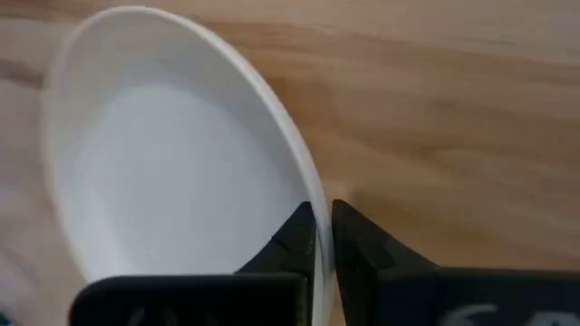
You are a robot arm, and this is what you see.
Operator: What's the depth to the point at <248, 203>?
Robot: The point at <248, 203> is at a depth of 5.1 inches.
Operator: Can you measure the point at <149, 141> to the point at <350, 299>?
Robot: The actual distance between the point at <149, 141> and the point at <350, 299> is close to 4.9 inches.
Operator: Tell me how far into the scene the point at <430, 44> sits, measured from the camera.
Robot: The point at <430, 44> has a depth from the camera of 3.4 inches.
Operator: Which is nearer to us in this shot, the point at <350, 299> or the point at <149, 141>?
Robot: Of the point at <350, 299> and the point at <149, 141>, nearest the camera position is the point at <350, 299>.
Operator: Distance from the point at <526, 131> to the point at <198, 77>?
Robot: From the point at <198, 77> to the point at <526, 131> it is 4.7 inches.
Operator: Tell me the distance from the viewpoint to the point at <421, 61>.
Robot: The depth of the point at <421, 61> is 3.5 inches.
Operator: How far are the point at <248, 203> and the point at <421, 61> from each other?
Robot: Measured in 3D, the distance from the point at <248, 203> to the point at <421, 61> is 3.4 inches.
